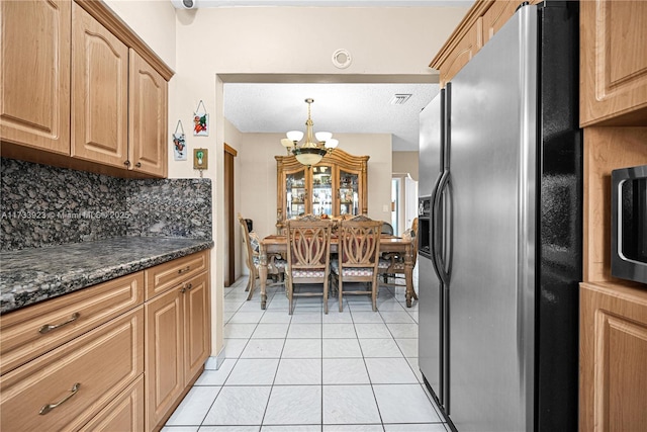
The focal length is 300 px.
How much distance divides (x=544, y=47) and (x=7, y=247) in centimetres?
221

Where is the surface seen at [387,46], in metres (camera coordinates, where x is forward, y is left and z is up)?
(2.04, -0.44, 1.16)

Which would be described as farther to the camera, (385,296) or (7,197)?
(385,296)

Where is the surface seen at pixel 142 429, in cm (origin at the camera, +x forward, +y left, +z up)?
(124, 76, -89)

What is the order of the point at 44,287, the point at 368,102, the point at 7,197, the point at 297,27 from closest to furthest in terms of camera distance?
the point at 44,287 → the point at 7,197 → the point at 297,27 → the point at 368,102

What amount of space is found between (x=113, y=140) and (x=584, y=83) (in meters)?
2.01

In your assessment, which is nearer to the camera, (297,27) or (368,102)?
(297,27)

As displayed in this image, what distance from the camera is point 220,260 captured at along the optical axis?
82.6 inches

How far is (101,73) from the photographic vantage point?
4.84 ft

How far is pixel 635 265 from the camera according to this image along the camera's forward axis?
793 millimetres

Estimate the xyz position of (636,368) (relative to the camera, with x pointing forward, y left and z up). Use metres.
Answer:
(0.77, -0.81, -0.39)

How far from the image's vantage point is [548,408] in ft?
2.98

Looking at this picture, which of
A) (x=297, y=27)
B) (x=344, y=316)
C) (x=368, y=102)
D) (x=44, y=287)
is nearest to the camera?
(x=44, y=287)

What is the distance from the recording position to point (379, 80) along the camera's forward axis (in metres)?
2.12

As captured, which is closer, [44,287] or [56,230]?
[44,287]

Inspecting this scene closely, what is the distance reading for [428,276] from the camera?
1613 mm

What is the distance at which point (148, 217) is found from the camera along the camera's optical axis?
6.79ft

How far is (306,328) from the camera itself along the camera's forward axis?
9.09 ft

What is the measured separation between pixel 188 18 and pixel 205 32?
16 cm

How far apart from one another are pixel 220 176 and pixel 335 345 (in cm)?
159

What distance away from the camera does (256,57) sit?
2049mm

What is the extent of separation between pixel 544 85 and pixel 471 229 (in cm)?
52

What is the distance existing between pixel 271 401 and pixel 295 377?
0.26 meters
